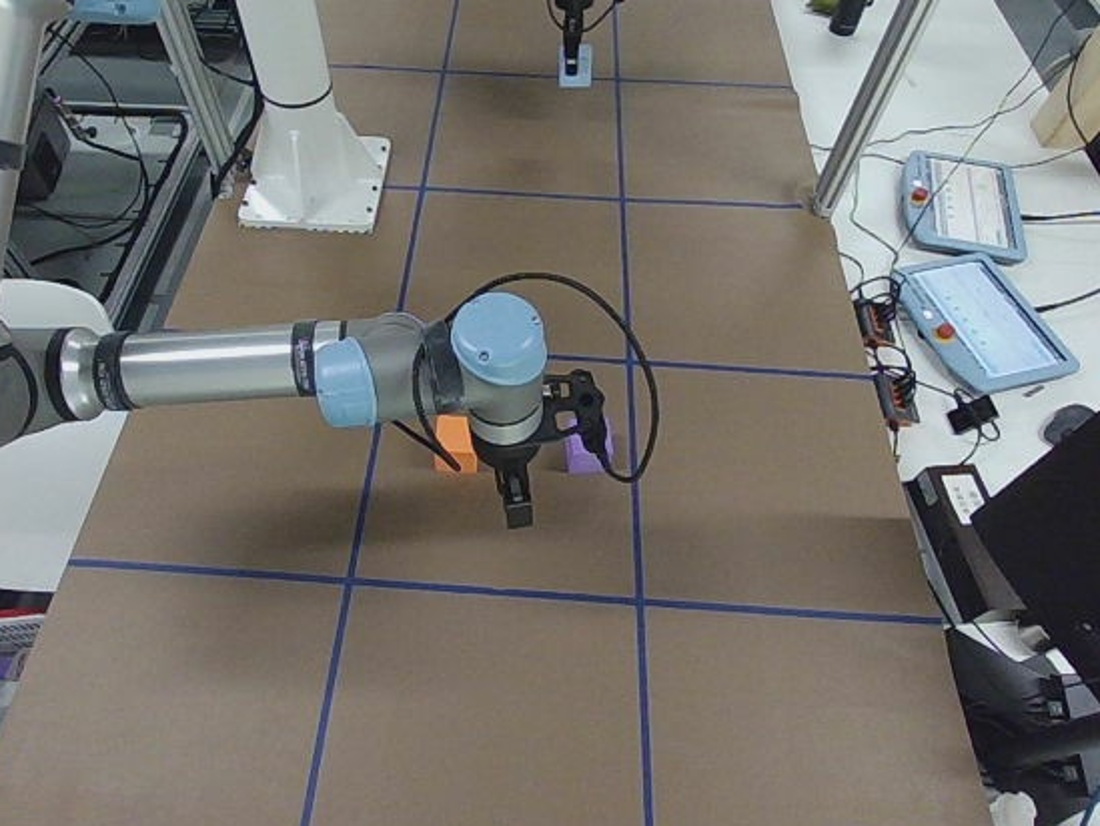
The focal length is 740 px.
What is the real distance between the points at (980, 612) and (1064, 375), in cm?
53.0
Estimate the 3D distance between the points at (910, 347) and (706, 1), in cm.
106.1
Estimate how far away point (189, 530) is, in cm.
105.9
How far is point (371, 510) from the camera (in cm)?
108.1
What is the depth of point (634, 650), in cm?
96.4
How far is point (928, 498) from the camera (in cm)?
115.7
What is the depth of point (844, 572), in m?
1.02
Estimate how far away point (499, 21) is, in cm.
182.1
